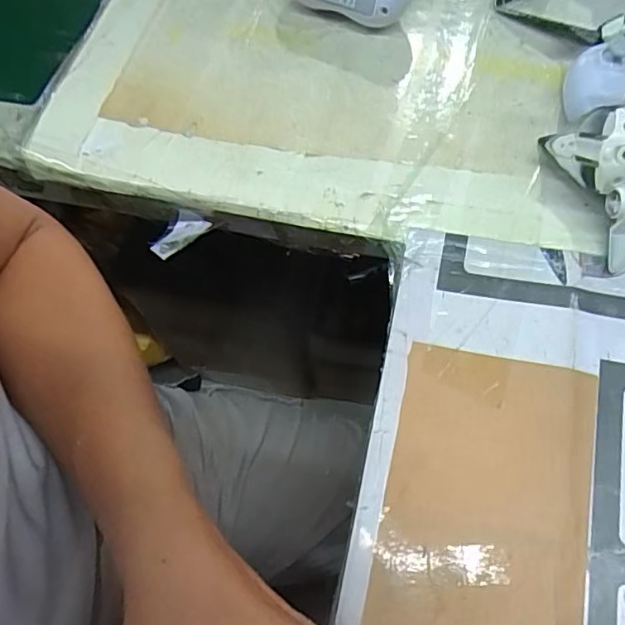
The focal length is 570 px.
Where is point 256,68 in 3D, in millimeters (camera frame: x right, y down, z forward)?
(-43, -193, 466)

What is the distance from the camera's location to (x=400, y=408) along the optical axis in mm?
335

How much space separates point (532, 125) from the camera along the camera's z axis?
0.407m

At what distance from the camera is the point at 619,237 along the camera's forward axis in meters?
0.356

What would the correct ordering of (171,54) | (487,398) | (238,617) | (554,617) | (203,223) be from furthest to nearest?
(171,54)
(203,223)
(487,398)
(554,617)
(238,617)

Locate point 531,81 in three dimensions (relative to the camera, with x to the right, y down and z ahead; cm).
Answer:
(16.7, -17.5, 43.2)

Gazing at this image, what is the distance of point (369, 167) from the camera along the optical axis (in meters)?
0.405

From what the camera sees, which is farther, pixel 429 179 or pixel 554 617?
pixel 429 179

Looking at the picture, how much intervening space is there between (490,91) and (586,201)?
0.111 m

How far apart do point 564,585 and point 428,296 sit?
18.0 cm

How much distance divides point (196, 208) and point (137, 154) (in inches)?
2.27

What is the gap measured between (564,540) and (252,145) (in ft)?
1.059

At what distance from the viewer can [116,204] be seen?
449 mm

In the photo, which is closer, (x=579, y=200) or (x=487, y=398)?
(x=487, y=398)

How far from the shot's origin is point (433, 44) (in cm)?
47.8

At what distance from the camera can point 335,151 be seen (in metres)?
0.415

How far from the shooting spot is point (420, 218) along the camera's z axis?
0.382 metres

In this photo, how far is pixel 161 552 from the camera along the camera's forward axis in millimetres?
239

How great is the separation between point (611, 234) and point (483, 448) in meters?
0.159

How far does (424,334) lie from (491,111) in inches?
7.16

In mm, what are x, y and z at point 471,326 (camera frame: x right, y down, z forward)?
(100, 9, 353)

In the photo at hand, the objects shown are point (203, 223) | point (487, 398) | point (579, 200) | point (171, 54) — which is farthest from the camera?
point (171, 54)

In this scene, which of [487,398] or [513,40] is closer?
[487,398]
